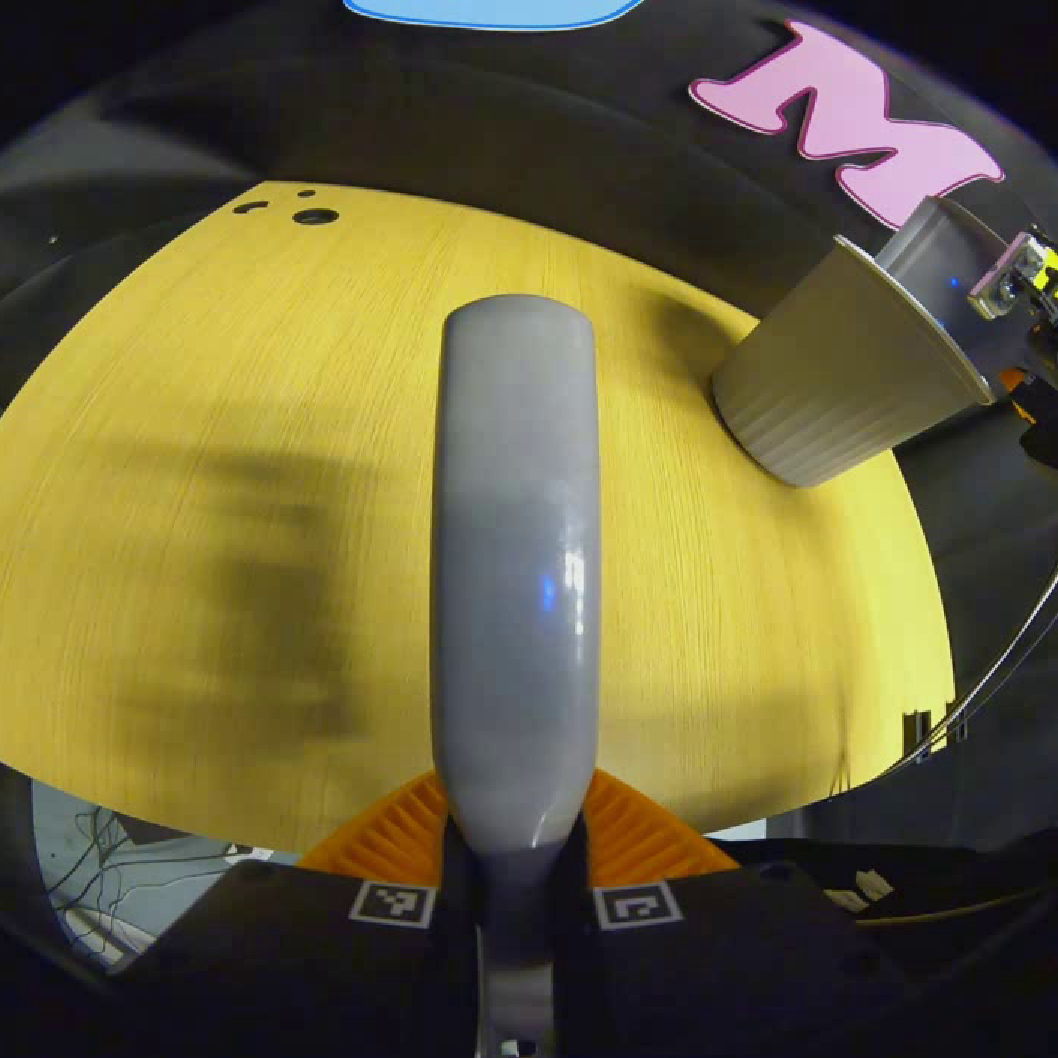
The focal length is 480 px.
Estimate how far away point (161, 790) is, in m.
0.143
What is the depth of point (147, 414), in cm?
20.5
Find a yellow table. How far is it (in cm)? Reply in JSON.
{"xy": [162, 448], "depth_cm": 20.3}
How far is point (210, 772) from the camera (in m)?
0.158
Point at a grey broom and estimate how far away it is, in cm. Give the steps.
Position in the image: (516, 570)
Edges: (433, 687), (598, 687)
Size in the image = 598 − 433 = 165 px
Actual size ≈ 3.7 cm
Distance from the camera = focal length × actual size / size in the image = 480 × 3.7 / 165 = 10.8 cm
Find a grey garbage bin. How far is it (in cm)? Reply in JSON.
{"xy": [842, 384], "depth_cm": 30.2}
